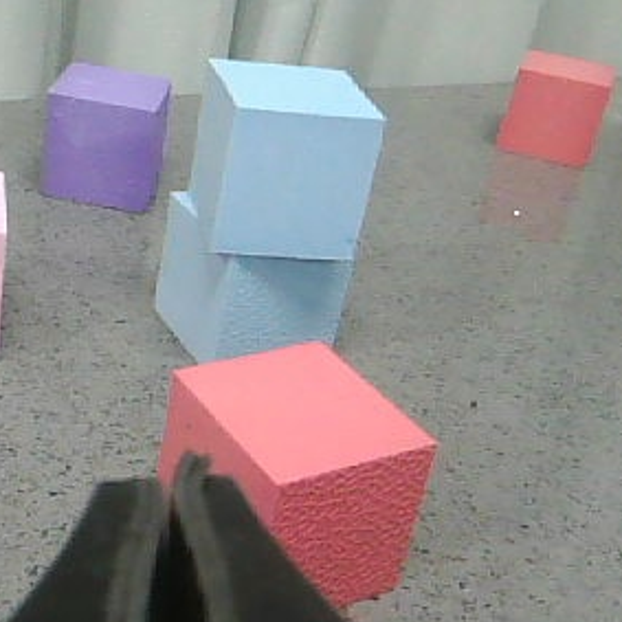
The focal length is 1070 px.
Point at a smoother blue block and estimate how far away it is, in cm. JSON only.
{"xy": [286, 132], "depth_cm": 40.1}
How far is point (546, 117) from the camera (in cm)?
74.8
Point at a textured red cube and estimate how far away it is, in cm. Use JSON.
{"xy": [330, 462], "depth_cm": 31.2}
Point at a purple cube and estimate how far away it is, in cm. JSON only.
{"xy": [106, 115], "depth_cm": 56.7}
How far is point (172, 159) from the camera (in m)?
0.664
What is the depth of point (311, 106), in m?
0.403
